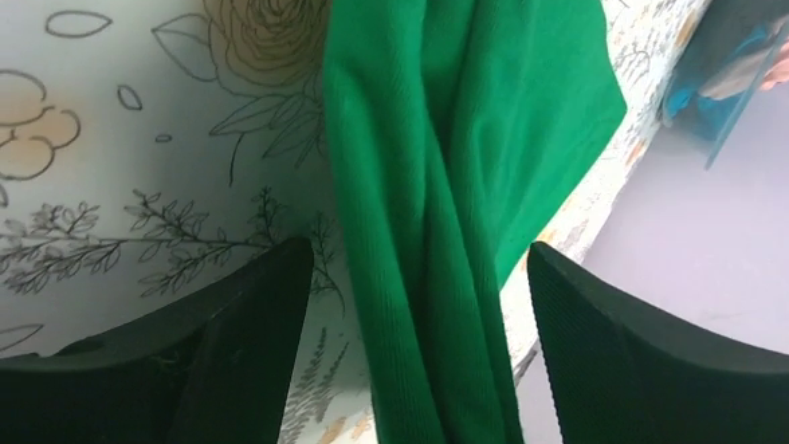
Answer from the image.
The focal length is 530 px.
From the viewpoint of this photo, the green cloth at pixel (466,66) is 12.5 cm away.
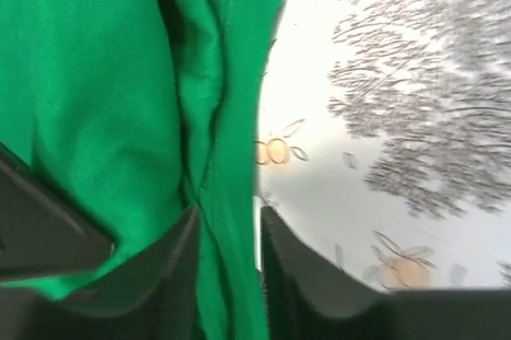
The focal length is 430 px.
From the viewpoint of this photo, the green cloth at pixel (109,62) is 14.2 cm away.
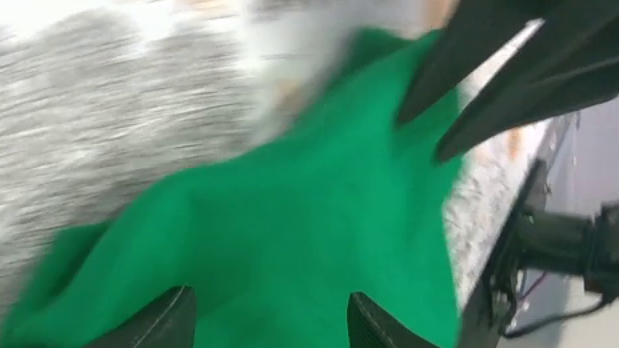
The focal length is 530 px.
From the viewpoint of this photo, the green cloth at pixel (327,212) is 18.4 cm away.
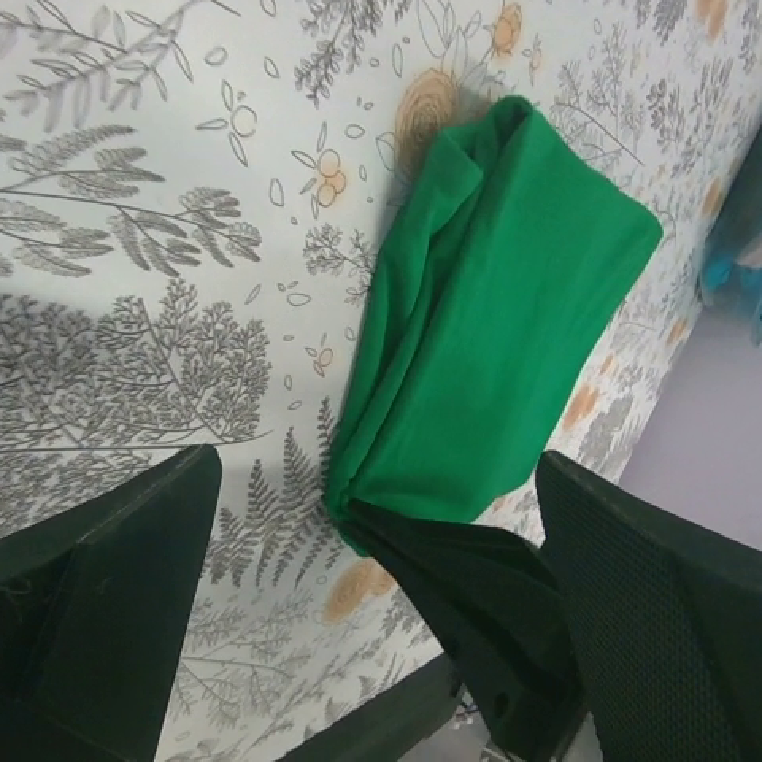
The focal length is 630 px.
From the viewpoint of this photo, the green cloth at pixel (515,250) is 27.1 cm away.
